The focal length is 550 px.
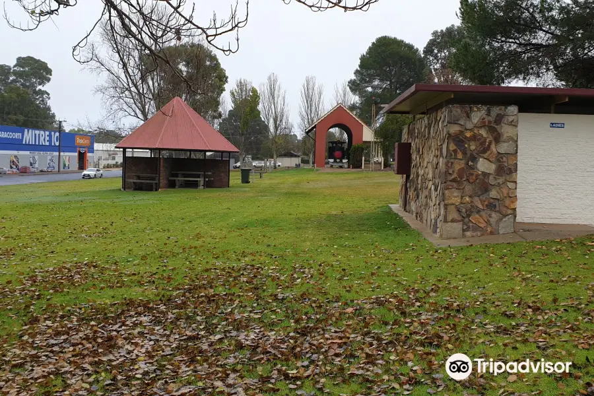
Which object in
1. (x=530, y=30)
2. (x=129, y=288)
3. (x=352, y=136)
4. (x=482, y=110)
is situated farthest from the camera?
(x=352, y=136)

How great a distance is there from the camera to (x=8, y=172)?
62406mm

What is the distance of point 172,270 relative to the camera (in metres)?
9.74

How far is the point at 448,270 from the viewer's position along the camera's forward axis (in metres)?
8.77

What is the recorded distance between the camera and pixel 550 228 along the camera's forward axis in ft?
37.7

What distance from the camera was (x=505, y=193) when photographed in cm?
1120

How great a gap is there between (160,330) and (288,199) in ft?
51.8

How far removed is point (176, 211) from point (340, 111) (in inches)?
1381

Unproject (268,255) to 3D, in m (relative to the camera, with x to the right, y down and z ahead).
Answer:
(-0.56, 1.12, 10.77)

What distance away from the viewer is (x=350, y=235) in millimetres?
12789

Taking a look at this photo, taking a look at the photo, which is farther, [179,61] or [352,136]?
[352,136]

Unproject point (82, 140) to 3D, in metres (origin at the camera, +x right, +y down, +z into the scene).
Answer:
(-30.91, -8.31, 79.62)

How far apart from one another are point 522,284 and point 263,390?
4.40 meters

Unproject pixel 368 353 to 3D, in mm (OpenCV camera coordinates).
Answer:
(713, 1547, 5508)

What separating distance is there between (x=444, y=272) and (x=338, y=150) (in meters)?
48.6

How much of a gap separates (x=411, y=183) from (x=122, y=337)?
10285 millimetres

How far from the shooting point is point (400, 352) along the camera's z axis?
5457mm

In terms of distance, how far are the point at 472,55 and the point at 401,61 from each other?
44857 mm

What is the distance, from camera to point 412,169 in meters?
15.1

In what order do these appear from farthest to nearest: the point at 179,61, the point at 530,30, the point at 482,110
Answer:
the point at 179,61 → the point at 530,30 → the point at 482,110

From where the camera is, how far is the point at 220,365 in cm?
555

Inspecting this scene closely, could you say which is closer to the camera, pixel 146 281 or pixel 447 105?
pixel 146 281

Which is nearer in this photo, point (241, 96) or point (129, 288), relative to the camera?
point (129, 288)
